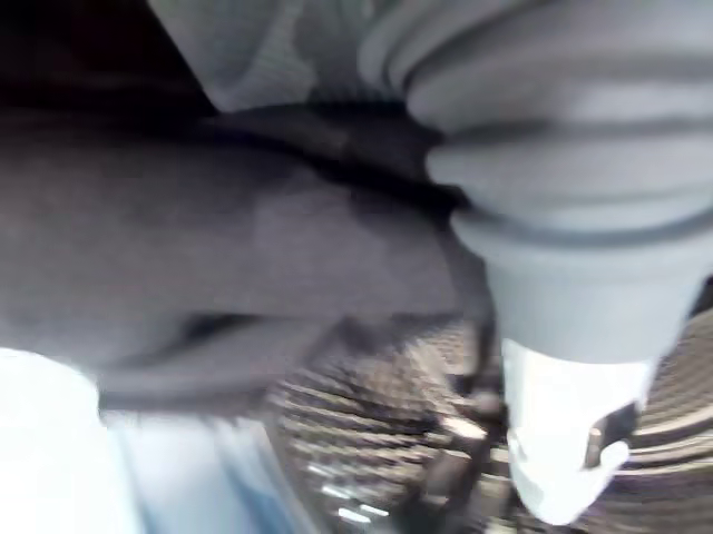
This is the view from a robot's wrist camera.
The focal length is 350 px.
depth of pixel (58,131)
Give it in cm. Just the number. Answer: 6.4
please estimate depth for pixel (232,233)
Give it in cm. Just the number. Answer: 6.8
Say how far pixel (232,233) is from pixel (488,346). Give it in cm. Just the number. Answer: 8.5
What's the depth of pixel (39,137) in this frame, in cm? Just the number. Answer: 6.3
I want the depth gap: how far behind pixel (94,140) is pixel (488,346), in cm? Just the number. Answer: 4.7
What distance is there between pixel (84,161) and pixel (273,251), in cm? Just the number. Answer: 3.8
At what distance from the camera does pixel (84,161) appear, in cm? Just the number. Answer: 6.4
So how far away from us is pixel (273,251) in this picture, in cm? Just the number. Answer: 6.9
